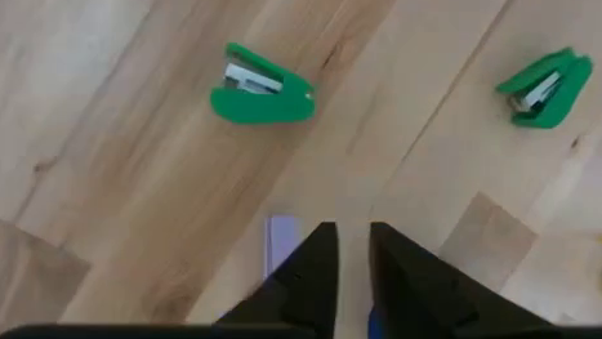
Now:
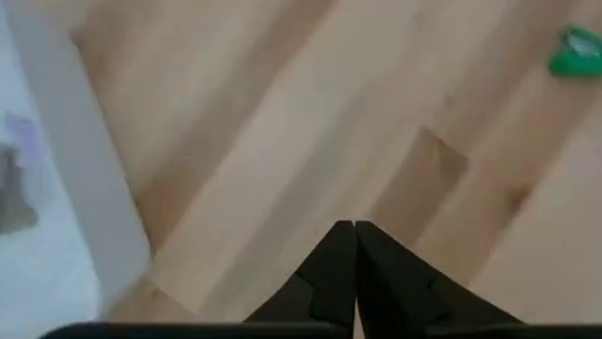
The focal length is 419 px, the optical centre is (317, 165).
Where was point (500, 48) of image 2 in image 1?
[123, 75]
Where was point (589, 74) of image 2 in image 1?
[262, 122]
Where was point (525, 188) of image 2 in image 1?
[185, 292]
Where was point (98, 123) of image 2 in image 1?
out of view
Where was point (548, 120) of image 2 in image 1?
[213, 189]
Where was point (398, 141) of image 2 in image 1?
out of view
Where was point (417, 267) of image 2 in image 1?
on the gripper
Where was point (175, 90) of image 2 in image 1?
out of view
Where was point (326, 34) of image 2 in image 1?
out of view
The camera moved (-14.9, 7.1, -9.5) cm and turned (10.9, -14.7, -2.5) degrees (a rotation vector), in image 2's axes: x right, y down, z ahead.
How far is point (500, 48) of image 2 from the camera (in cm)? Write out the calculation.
Same point in image 1: (123, 75)
Lens distortion: small
Without the rotation = (123, 75) rotated by (-10.9, 14.7, 2.5) degrees = (247, 155)
Disparity in x = 247 - 500 = -253 px
Pixels from centre = 247 - 317 = -70 px
Depth = (focal length × move right - pixels from centre × move ahead) / disparity = (419 × (-14.9) - (-70) × (-9.5)) / (-253) = (-6243.1 - 665) / (-253) = -6908.1 / (-253) = 27.3 cm
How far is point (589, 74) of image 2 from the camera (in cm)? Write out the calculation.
Same point in image 1: (262, 122)
Lens distortion: small
Without the rotation = (262, 122) rotated by (-10.9, 14.7, 2.5) degrees = (371, 202)
Disparity in x = 371 - 589 = -218 px
Pixels from centre = 371 - 317 = 54 px
Depth = (focal length × move right - pixels from centre × move ahead) / disparity = (419 × (-14.9) - 54 × (-9.5)) / (-218) = (-6243.1 - (-513)) / (-218) = -5730.1 / (-218) = 26.3 cm
